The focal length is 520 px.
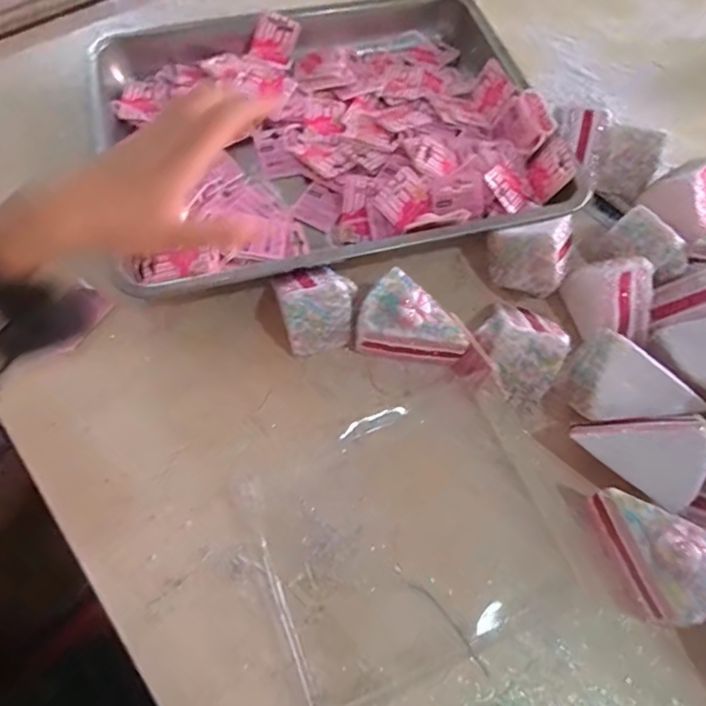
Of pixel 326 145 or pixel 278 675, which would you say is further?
pixel 326 145

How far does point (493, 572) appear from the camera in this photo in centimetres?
39.0

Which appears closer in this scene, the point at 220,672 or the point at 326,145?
the point at 220,672

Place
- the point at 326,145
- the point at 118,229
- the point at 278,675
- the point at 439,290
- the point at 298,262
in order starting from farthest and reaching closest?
the point at 326,145
the point at 439,290
the point at 298,262
the point at 278,675
the point at 118,229

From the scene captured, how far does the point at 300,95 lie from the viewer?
0.557 meters

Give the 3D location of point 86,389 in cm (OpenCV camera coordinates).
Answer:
(-21.6, 2.9, 41.7)

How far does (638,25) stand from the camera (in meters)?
0.680

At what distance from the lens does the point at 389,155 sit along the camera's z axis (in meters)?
0.522

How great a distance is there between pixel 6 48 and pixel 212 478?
1.927ft

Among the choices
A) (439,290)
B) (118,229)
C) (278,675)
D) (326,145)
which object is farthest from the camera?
(326,145)

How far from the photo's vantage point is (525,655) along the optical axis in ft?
1.200

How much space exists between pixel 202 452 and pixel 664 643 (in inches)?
14.03

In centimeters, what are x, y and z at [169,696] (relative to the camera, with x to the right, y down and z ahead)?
(-11.9, 22.1, 33.9)

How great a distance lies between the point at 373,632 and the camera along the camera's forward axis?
36.5 centimetres

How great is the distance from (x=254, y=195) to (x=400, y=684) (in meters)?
0.430

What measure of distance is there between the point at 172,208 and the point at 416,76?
393 millimetres

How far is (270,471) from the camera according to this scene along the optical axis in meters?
0.403

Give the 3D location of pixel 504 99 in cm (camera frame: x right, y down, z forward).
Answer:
(16.1, -27.0, 55.6)

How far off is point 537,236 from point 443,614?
301 millimetres

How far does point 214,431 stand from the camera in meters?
0.415

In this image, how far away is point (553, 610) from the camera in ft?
1.250

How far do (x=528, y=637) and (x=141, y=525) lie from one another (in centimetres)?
28.5

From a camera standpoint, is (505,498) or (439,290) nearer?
(505,498)
